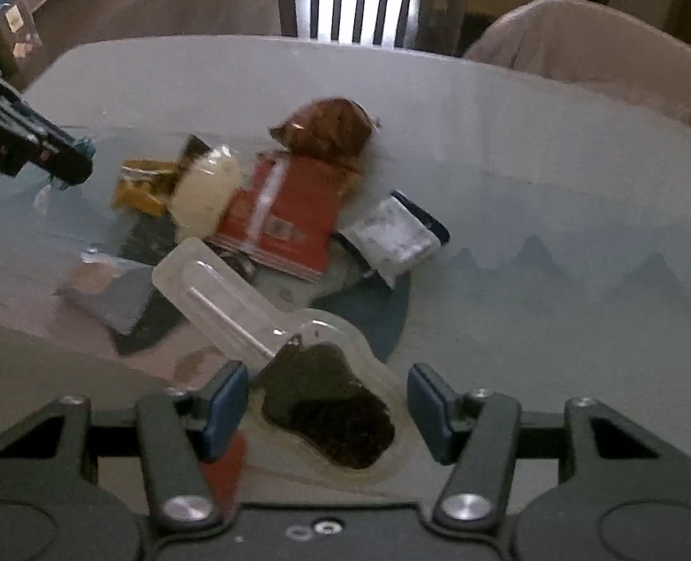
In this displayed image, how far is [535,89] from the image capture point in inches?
18.91

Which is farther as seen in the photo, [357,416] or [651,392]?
[651,392]

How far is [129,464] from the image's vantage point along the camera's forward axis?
278 mm

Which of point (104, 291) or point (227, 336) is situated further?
point (104, 291)

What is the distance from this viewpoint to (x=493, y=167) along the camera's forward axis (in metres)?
0.415

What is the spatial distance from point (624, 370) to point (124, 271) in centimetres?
39.8

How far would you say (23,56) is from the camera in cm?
170.4

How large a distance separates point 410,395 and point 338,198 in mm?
261

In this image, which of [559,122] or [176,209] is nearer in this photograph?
[176,209]

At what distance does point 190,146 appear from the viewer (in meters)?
0.372

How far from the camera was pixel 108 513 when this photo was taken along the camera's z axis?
0.172 ft

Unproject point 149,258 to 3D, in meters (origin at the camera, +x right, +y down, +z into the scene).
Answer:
(-0.159, -0.017, 0.363)

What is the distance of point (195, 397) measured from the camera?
0.339ft

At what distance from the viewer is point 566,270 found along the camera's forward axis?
361 mm

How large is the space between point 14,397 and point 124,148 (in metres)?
0.265

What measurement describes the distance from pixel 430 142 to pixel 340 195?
11.9 cm

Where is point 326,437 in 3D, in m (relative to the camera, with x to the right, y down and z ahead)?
(-0.006, 0.048, 0.139)
